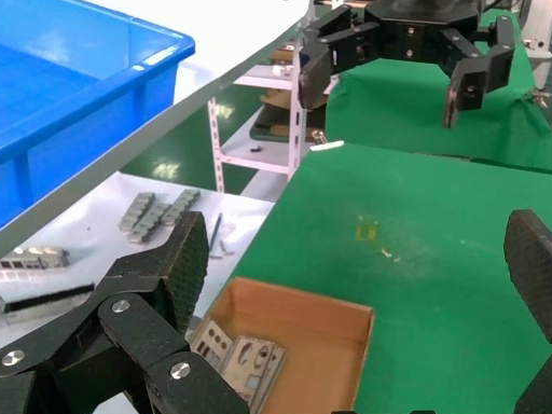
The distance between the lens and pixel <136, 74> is 36 cm.
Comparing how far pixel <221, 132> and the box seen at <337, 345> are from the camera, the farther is pixel <221, 132>.
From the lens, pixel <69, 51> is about 47 cm away.
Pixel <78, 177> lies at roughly 35 cm from the camera.
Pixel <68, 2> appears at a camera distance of 44 cm.
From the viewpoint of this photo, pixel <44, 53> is 48 cm away.
